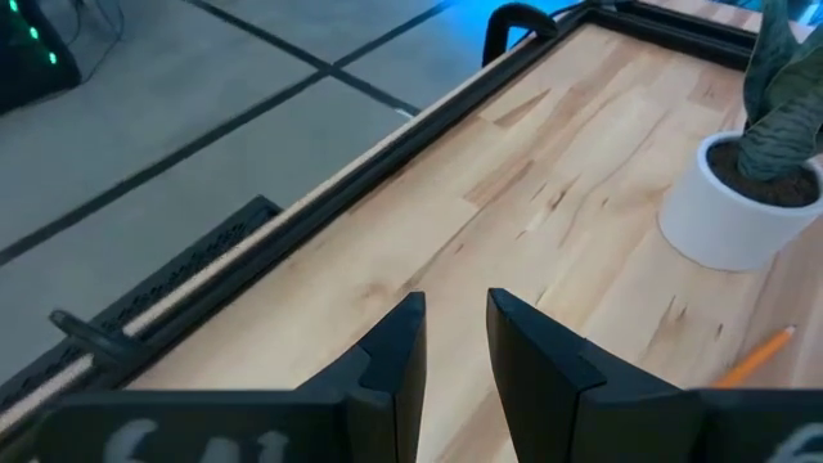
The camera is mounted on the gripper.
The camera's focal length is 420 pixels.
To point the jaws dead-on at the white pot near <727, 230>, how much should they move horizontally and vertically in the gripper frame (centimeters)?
Right 22.9 cm, down 4.9 cm
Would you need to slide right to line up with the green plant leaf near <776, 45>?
Yes
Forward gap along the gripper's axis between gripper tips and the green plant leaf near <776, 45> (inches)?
8.4 in
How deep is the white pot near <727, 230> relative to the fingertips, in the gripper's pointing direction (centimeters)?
20.5 cm
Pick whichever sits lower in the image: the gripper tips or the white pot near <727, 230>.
The gripper tips
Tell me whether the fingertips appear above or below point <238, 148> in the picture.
Below
